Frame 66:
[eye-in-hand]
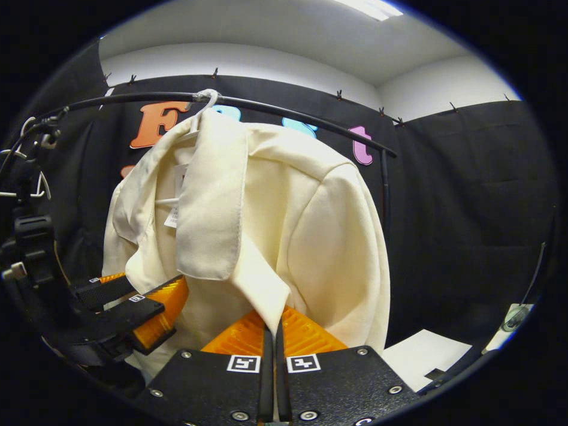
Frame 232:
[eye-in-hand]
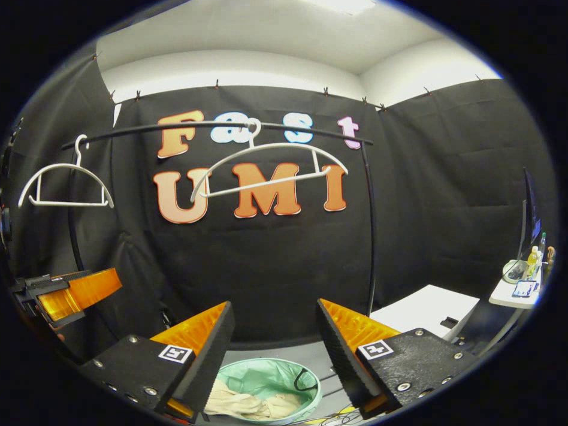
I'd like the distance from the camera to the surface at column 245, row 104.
About 1035 mm
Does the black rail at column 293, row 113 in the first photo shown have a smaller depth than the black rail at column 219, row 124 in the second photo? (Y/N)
Y
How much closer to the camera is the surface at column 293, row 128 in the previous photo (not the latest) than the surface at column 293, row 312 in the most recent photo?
140 mm
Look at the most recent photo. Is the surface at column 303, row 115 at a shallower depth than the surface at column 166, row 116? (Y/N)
N
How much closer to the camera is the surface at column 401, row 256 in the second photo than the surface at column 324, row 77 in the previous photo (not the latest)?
433 mm
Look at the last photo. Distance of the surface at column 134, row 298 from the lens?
About 703 mm
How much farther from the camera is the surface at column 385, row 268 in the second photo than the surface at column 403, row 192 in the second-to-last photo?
177 mm
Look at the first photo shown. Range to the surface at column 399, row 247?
About 1124 mm
